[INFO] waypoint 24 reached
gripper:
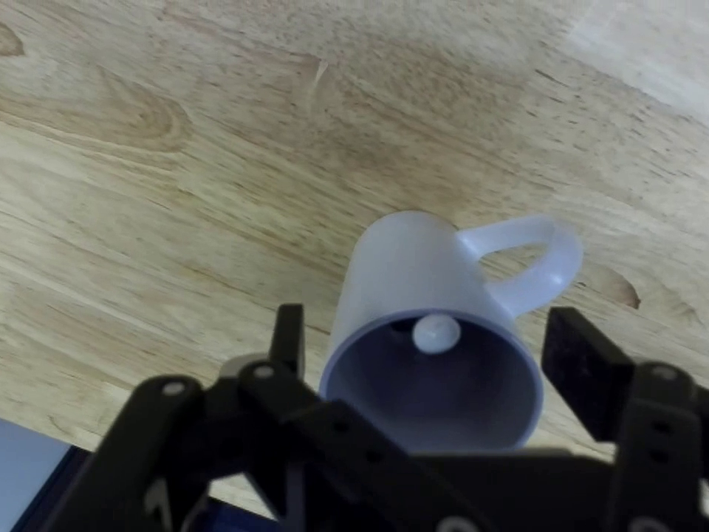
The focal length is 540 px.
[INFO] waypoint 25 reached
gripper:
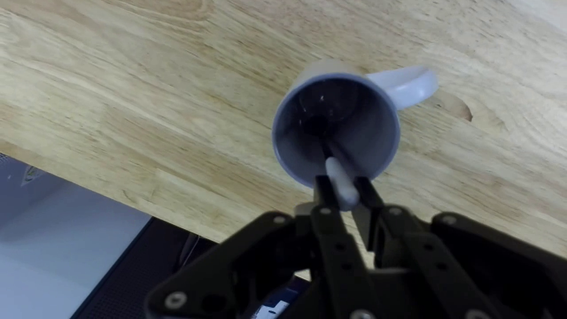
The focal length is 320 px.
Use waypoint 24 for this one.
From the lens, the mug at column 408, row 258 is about 23.2 cm away.
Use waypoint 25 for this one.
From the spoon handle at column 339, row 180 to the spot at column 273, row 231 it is 6.3 cm.
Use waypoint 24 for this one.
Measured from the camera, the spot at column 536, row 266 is 21.5 cm away.
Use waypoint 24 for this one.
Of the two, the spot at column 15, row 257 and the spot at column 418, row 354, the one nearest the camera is the spot at column 418, row 354.
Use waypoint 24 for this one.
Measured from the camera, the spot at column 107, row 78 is 28.5 cm away.
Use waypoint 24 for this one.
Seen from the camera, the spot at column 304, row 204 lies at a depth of 31.0 cm.
